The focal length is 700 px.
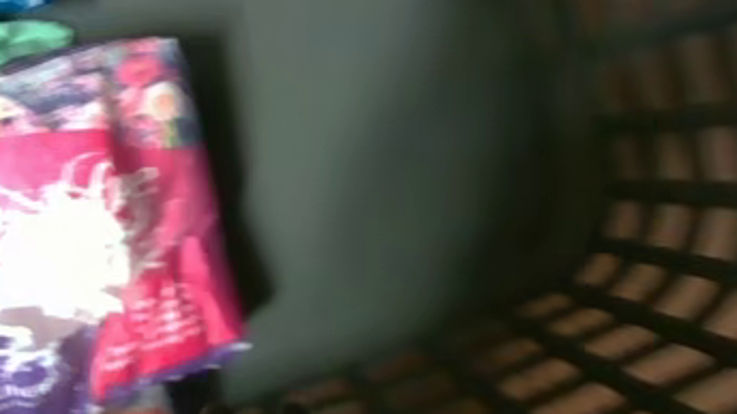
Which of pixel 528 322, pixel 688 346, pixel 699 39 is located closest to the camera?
pixel 688 346

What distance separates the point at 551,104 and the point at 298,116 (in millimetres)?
117

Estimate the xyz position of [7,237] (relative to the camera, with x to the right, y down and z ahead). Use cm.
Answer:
(-10.8, 0.9, 19.4)

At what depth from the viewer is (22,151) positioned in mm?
195

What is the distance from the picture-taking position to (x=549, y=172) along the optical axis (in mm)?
331

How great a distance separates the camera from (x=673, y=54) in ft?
0.96

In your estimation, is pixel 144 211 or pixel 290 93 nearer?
pixel 144 211

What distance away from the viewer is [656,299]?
287mm

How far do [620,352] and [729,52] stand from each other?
114 millimetres

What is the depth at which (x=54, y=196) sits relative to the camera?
19.9 centimetres

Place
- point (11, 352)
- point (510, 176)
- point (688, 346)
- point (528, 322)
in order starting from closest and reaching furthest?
point (11, 352) < point (688, 346) < point (528, 322) < point (510, 176)

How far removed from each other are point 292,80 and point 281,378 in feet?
0.41

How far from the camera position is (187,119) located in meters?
0.23

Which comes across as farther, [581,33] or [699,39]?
[581,33]

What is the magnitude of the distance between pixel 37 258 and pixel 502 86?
0.701 ft

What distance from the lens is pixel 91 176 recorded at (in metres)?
0.20

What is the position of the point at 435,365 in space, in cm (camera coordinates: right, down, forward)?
(2.5, 6.3, 28.7)

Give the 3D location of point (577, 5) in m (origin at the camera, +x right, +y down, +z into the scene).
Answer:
(0.090, -0.089, 0.324)

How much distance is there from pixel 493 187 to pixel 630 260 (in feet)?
0.21

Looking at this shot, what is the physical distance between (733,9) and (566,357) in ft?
0.44

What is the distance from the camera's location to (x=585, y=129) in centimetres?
33.6

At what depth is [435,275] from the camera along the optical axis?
0.32 m

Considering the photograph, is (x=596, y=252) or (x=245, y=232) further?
(x=596, y=252)
